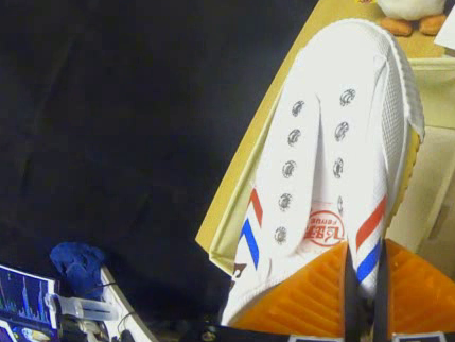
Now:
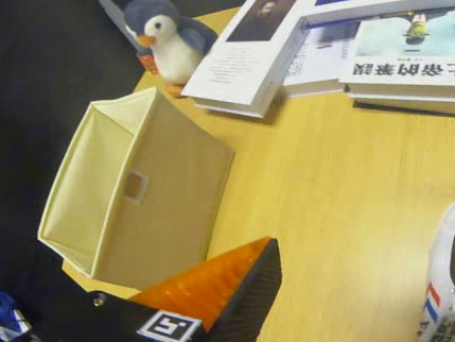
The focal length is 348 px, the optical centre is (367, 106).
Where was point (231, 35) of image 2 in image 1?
out of view
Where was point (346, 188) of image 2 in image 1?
out of view
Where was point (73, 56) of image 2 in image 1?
out of view
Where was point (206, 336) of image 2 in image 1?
on the gripper
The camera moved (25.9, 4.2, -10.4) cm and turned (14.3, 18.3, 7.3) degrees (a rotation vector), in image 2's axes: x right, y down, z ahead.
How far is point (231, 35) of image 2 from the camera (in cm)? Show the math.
Same point in image 1: out of view, so can't triangulate
Estimated depth: about 58.8 cm
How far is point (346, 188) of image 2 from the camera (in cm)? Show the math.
Same point in image 1: out of view, so can't triangulate
Estimated depth: about 41.6 cm
